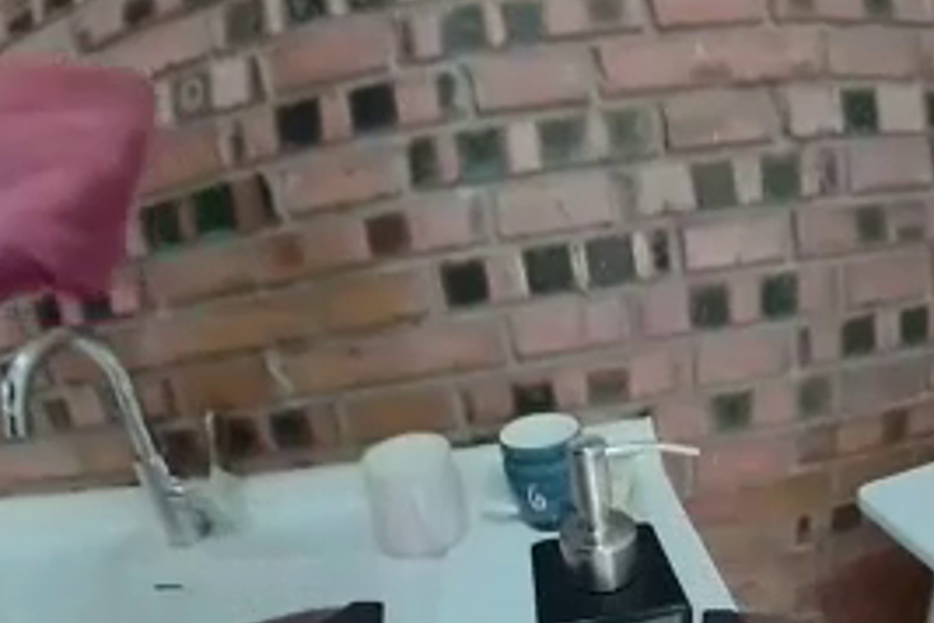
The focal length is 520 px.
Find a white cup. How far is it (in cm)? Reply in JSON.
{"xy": [418, 495], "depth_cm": 43.9}
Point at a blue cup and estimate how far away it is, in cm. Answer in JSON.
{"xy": [547, 463], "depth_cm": 44.3}
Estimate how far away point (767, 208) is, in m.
0.499
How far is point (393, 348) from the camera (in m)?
0.518
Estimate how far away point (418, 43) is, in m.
0.445
